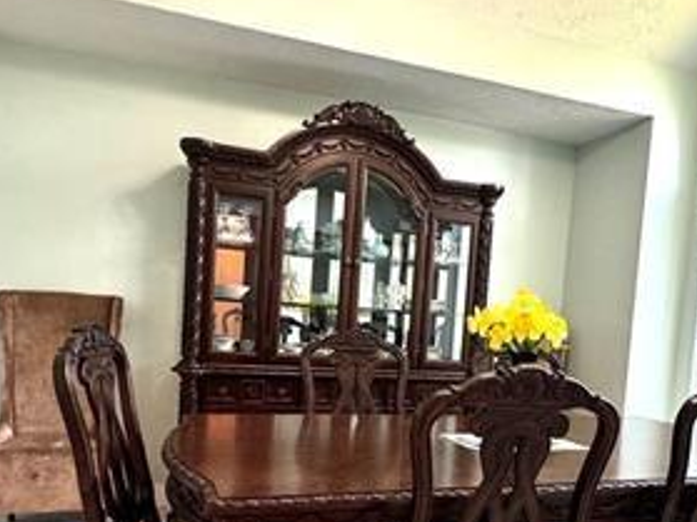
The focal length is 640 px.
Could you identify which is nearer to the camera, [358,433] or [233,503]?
[233,503]

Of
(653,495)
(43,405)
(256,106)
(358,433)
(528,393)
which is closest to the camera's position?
(528,393)

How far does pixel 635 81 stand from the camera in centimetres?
344

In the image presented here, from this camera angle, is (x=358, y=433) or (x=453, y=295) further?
(x=453, y=295)

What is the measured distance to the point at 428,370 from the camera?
3476 millimetres

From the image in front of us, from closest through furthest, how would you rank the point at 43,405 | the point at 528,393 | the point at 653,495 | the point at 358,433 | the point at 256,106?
the point at 528,393 < the point at 653,495 < the point at 358,433 < the point at 43,405 < the point at 256,106

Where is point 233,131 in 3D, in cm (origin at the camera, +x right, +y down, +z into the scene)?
(-59, -66, 367)

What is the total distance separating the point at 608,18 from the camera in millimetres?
3256

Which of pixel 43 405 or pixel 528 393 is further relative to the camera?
pixel 43 405

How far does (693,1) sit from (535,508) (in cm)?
291

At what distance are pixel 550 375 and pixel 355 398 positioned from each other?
1.56 meters

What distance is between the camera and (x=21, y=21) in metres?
3.19

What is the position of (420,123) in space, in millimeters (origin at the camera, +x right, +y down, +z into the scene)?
(460, -775, 3923)

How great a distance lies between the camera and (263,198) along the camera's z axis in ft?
10.9

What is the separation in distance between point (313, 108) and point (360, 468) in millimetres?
2615

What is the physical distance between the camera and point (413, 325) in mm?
3516

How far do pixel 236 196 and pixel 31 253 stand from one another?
3.50 feet

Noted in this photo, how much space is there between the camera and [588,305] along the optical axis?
3797 millimetres

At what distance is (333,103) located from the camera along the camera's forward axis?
379cm

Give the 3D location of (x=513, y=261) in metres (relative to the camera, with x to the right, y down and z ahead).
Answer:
(1.08, 0.03, 4.03)

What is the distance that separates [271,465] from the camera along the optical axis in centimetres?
154

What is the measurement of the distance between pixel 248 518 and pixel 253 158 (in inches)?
89.9

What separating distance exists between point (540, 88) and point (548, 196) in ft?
3.15
